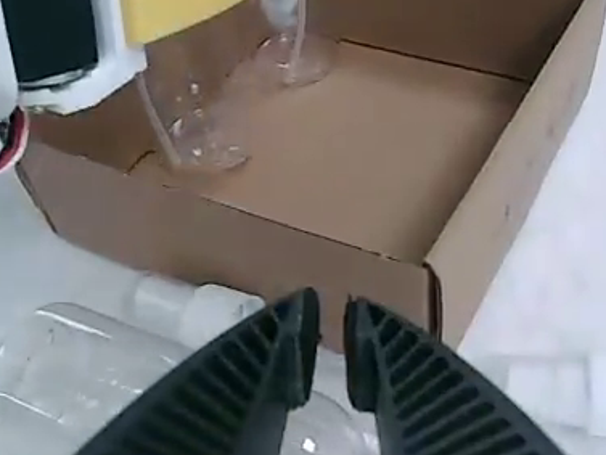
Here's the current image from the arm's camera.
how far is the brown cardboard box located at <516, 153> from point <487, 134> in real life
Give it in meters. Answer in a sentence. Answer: The brown cardboard box located at <516, 153> lies at a distance from point <487, 134> of about 0.087 metres.
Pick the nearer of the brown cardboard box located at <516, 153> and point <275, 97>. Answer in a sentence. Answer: Of the brown cardboard box located at <516, 153> and point <275, 97>, the one in front from the camera's view is the brown cardboard box located at <516, 153>.
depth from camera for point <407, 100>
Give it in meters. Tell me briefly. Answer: From the lens, point <407, 100> is about 0.317 metres away.
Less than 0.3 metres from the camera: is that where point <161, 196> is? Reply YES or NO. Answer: YES
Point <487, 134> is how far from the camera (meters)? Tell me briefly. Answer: Looking through the camera, point <487, 134> is about 0.294 metres away.
